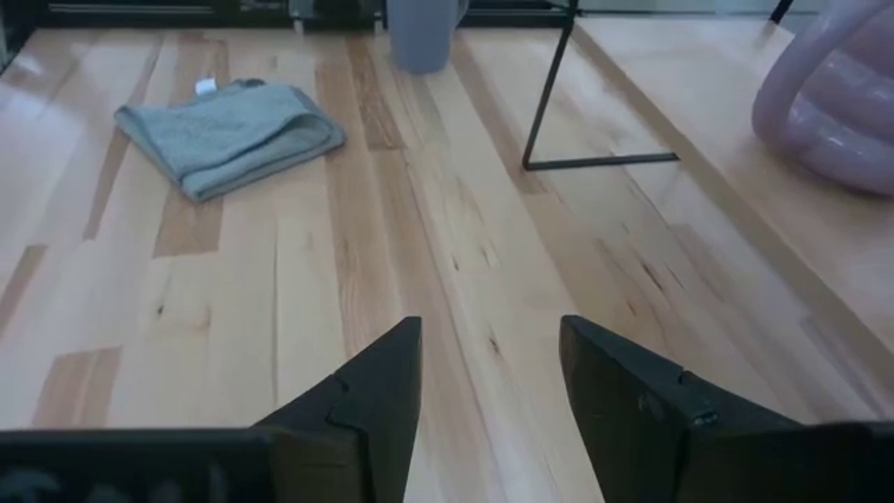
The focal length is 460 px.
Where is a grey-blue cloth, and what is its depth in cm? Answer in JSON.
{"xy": [218, 140], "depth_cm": 41.9}
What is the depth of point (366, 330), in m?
0.320
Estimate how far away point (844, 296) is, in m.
0.185
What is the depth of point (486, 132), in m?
0.500
